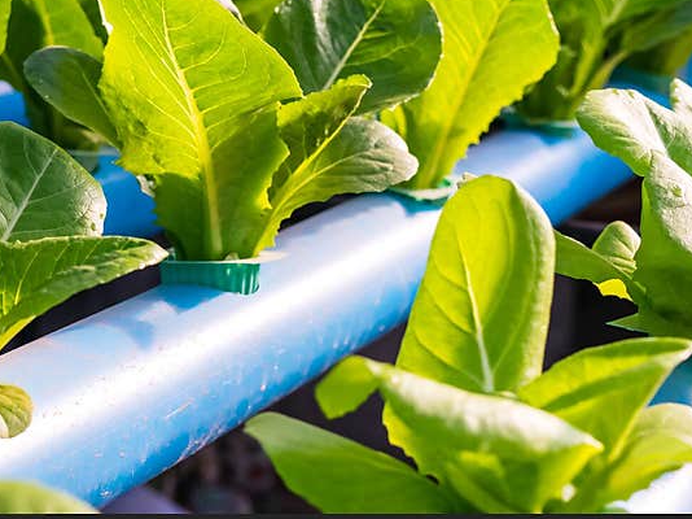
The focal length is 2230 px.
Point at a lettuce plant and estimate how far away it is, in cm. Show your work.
Location: (217, 117)
Endpoints: (42, 51), (384, 187)
Size in the image = sqrt((384 - 42)^2 + (187 - 51)^2) = 368 px
Real size: about 14.9 cm
Depth = focal length * real size / size in the image = 2230 * 14.9 / 368 = 90.3 cm
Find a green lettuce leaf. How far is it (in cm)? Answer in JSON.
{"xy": [474, 68], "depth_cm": 102.9}
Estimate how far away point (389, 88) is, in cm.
95.6
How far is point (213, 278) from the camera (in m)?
0.929
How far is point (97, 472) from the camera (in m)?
0.799
